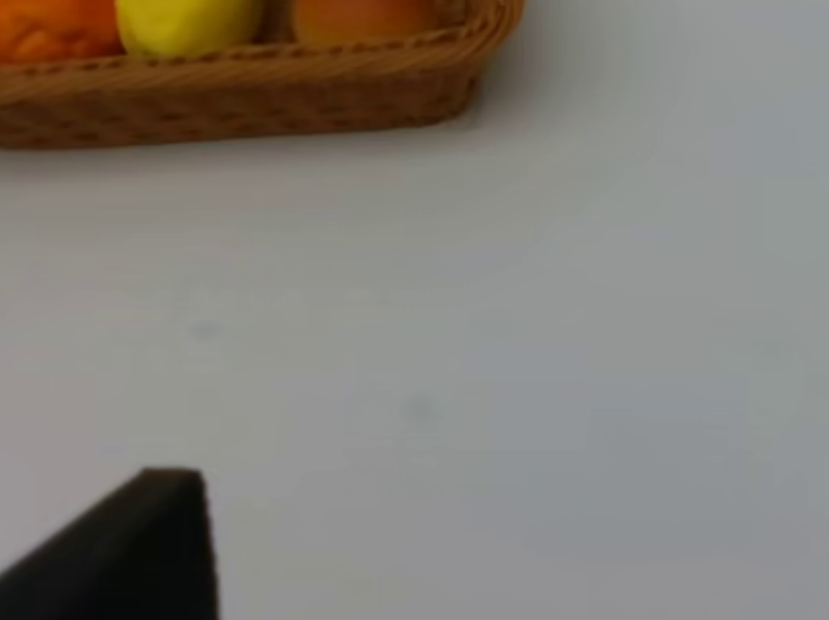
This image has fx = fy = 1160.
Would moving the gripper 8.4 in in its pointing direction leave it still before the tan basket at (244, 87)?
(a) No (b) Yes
b
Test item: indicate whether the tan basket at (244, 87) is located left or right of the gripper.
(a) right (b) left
b
